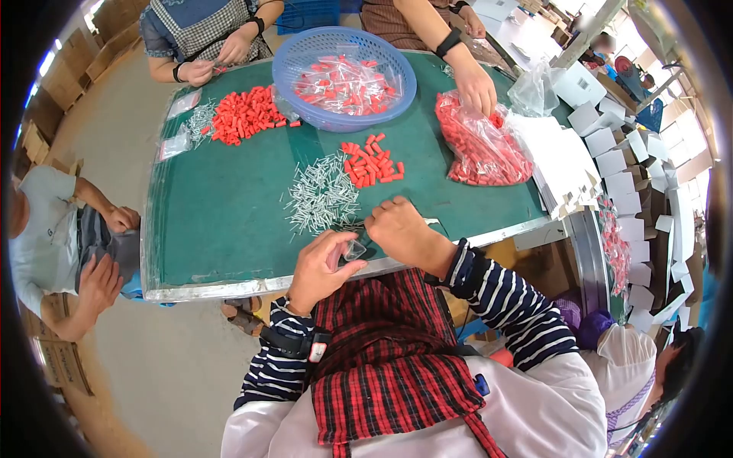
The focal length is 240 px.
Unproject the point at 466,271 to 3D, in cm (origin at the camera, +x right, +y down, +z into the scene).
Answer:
(12.5, 6.3, 27.2)

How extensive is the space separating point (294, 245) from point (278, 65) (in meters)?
0.329

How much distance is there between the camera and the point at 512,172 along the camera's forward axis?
44.1cm

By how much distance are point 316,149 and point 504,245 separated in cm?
137.5

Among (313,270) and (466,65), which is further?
(466,65)

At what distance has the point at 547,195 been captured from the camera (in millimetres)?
444

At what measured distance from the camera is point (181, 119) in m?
0.412

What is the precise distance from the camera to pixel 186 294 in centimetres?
32.0

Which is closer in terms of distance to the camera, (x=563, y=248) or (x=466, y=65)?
(x=466, y=65)

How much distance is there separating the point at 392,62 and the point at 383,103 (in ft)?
0.371

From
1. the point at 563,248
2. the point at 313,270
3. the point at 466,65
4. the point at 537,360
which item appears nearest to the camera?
the point at 537,360

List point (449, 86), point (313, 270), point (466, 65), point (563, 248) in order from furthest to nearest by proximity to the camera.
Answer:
1. point (563, 248)
2. point (449, 86)
3. point (466, 65)
4. point (313, 270)

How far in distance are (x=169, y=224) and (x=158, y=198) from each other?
79 mm

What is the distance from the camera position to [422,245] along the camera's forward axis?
0.289 m

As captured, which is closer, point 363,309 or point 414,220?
point 414,220

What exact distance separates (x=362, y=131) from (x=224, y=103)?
1.090 ft

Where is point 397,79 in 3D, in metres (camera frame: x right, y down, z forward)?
(0.064, -0.296, 0.424)

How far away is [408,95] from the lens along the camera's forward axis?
405mm

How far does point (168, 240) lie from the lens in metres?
0.343

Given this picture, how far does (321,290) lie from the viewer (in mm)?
316

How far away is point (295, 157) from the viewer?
16.70 inches

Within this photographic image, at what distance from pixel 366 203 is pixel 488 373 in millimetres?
330

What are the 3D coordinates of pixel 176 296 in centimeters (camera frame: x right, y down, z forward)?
(-35.4, 14.0, 31.1)
